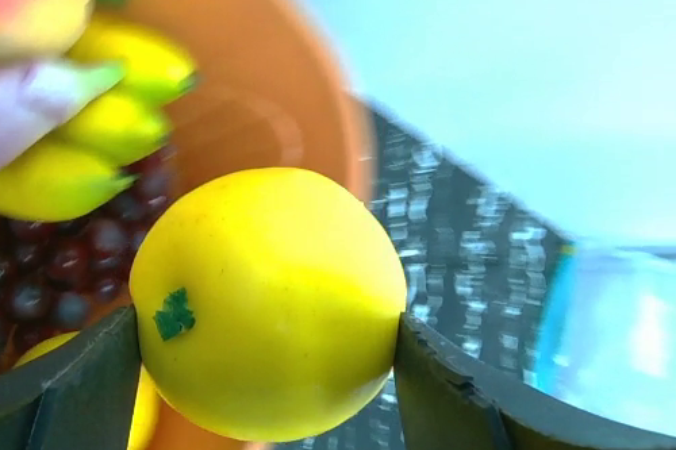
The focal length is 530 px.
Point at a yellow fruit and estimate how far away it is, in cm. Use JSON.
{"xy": [269, 285], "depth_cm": 12.1}
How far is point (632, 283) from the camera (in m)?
0.69
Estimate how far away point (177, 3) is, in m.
0.24
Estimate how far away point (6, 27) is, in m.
0.19
